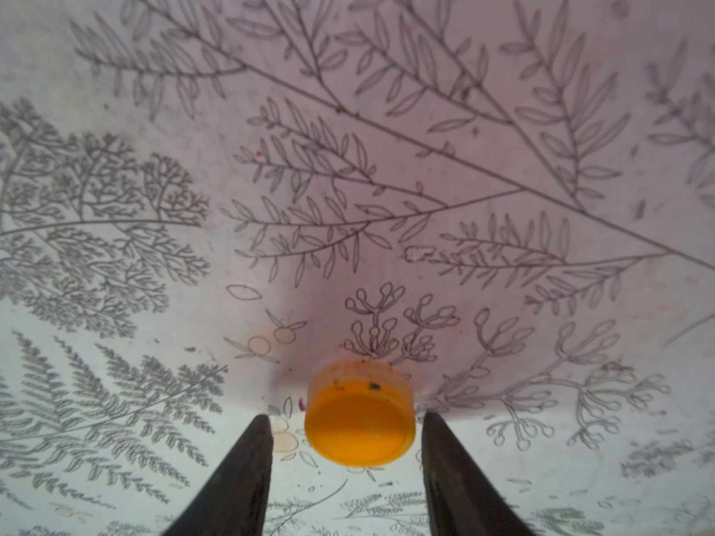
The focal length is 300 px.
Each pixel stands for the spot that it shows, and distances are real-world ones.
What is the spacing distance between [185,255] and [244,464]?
5.1 cm

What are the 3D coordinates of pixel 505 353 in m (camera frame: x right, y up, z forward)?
(0.042, -0.023, 0.089)

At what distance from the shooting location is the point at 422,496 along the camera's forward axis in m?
0.127

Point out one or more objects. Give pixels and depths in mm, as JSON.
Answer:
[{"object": "cloth", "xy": [107, 140], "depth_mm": 59}]

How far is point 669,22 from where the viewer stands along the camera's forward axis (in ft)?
0.188

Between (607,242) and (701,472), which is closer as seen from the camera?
(607,242)

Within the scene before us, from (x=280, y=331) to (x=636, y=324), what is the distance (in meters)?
0.099

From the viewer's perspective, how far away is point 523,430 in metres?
0.104

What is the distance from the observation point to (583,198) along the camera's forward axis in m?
0.070

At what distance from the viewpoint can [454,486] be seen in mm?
71

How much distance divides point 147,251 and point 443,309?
7.7 centimetres

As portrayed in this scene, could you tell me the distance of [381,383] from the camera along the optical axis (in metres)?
0.082

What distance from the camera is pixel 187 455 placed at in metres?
0.108

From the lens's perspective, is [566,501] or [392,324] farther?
[566,501]

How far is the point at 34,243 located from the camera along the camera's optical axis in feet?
0.220

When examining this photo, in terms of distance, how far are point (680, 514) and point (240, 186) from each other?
21.1cm

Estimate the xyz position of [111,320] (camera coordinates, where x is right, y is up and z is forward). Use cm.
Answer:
(-6.7, -1.3, 7.9)

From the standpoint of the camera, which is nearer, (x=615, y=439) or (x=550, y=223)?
(x=550, y=223)
